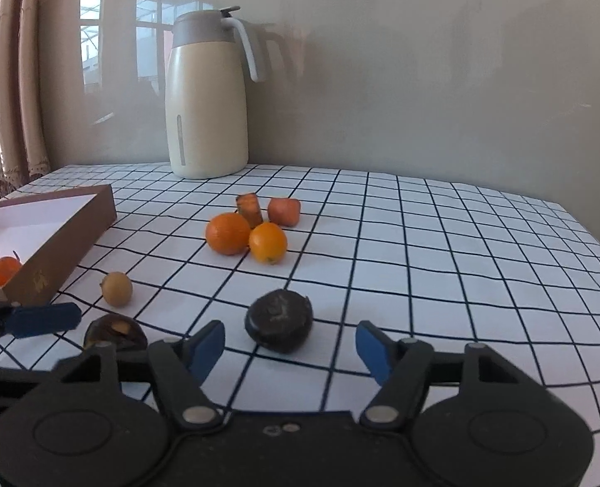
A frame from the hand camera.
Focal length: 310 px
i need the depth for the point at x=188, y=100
16.0 in
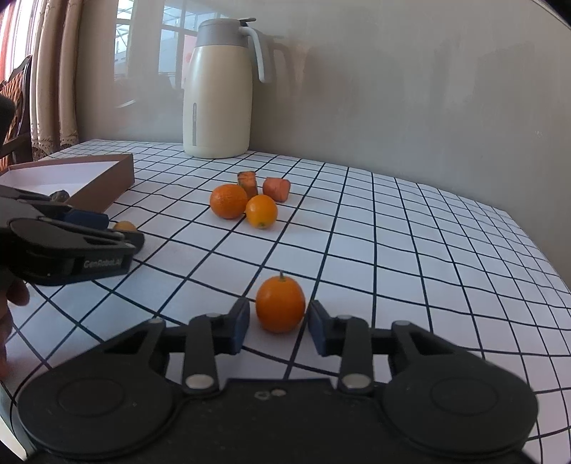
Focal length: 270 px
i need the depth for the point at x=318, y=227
11.3 in
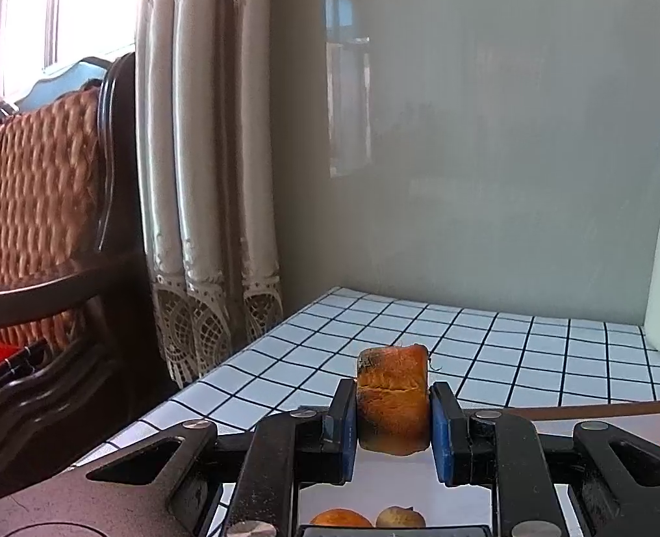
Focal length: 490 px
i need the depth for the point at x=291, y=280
31.0 in
